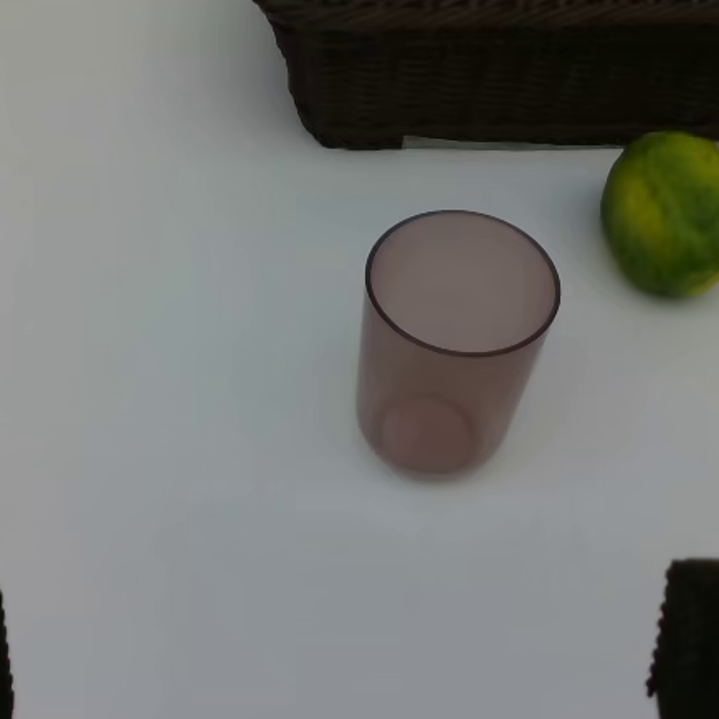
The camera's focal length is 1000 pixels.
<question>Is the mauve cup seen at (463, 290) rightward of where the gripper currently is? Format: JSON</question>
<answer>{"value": true}</answer>
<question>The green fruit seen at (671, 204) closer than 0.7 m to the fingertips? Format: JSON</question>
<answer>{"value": true}</answer>
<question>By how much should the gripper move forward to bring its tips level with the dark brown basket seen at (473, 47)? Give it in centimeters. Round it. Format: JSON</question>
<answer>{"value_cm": 38}</answer>
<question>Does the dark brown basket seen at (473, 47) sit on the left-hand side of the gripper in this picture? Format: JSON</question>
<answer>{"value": false}</answer>
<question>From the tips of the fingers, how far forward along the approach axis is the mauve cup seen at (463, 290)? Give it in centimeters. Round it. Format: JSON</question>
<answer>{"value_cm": 25}</answer>
